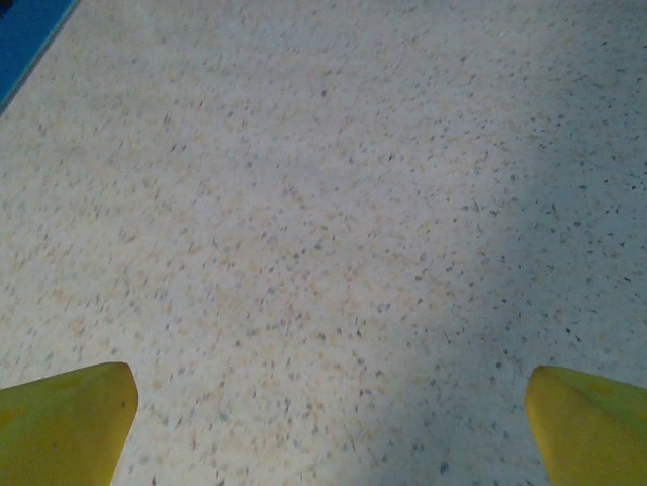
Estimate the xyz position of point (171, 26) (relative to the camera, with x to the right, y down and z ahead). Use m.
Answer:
(-0.118, -0.168, 0.304)

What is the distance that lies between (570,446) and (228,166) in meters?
0.21

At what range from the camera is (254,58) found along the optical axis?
0.914 ft

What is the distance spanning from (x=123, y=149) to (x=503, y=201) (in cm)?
23.1

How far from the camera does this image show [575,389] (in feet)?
0.25

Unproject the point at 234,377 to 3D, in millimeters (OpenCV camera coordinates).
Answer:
(-41, 62, 181)

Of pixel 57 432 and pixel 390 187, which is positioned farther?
pixel 390 187

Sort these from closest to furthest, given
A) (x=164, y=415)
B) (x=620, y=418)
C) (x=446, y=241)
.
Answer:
1. (x=620, y=418)
2. (x=164, y=415)
3. (x=446, y=241)

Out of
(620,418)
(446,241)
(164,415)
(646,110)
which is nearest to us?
(620,418)

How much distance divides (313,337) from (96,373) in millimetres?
113

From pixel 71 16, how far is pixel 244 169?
0.762 ft

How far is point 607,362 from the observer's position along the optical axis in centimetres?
17.0

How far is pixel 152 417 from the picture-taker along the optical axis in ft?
0.58

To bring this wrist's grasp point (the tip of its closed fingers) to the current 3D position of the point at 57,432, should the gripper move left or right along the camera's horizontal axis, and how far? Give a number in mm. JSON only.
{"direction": "left", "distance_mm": 48}

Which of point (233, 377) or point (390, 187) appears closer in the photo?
point (233, 377)

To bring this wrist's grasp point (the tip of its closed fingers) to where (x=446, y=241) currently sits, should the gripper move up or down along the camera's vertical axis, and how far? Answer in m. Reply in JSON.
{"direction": "up", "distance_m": 0.035}

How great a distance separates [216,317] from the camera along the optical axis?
7.66 inches

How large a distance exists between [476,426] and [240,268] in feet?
0.43

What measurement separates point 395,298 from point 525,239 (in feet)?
0.24

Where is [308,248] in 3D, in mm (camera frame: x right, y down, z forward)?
(-8, 3, 207)

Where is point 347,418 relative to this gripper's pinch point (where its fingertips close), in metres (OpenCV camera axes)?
(0.009, 0.042, 0.076)

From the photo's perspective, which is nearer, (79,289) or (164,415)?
(164,415)

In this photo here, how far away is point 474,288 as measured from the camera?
0.19 meters

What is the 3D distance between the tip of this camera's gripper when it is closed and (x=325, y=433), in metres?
0.09

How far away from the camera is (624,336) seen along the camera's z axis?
0.572 ft

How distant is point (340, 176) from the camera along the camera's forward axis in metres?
0.23

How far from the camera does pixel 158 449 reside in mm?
170
